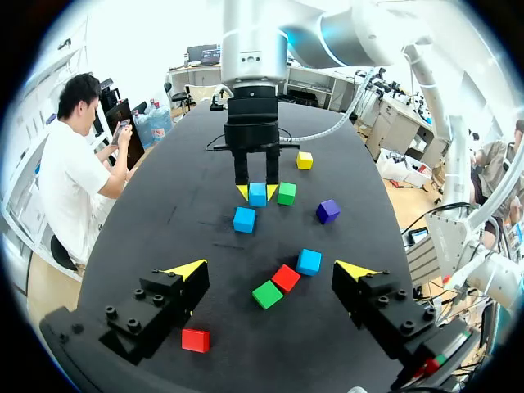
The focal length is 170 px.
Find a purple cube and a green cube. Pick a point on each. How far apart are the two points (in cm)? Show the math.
Purple cube: at (328, 210), depth: about 29.7 cm
Green cube: at (266, 294), depth: about 20.5 cm
Offset in the image plane: about 15.3 cm
Depth offset = 29.7 - 20.5 = 9.2 cm
Straight-line distance = sqrt(offset in the image plane^2 + depth offset^2) = sqrt(15.3^2 + 9.2^2) = 17.9 cm
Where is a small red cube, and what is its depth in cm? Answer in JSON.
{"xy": [286, 277], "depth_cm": 22.2}
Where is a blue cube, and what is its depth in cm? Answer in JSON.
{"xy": [308, 265], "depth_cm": 23.4}
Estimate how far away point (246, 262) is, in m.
0.259
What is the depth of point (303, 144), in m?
0.478
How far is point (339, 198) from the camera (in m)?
0.361
